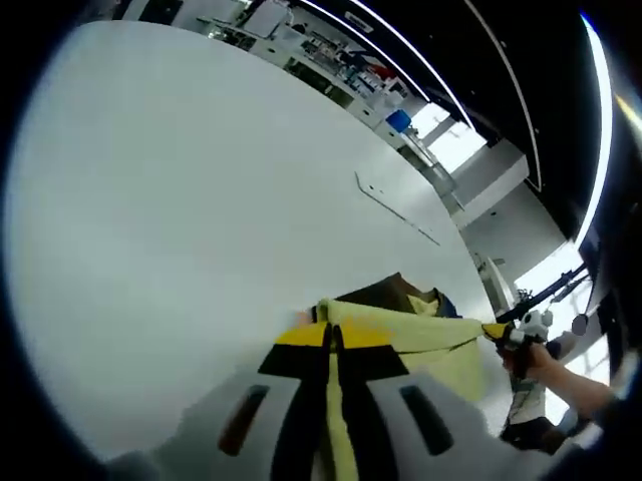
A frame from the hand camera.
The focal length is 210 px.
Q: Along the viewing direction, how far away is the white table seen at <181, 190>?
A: 0.136 m
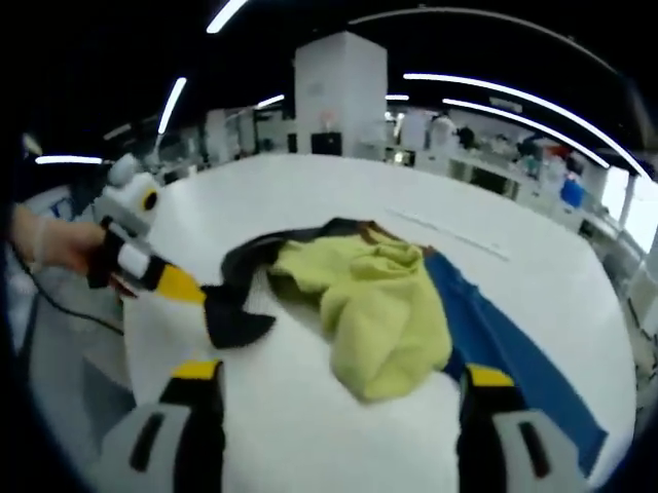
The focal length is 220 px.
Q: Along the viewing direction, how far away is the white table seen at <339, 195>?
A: 0.583 m
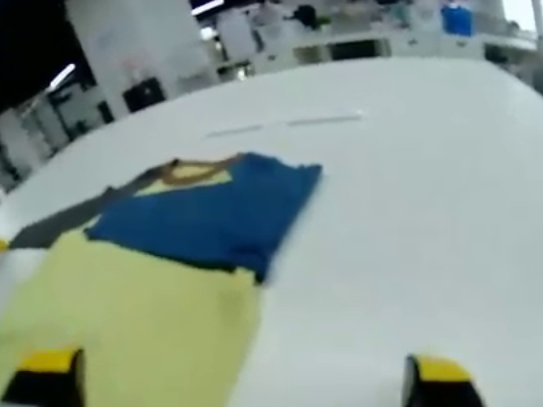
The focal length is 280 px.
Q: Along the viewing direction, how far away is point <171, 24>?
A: 2.467 m
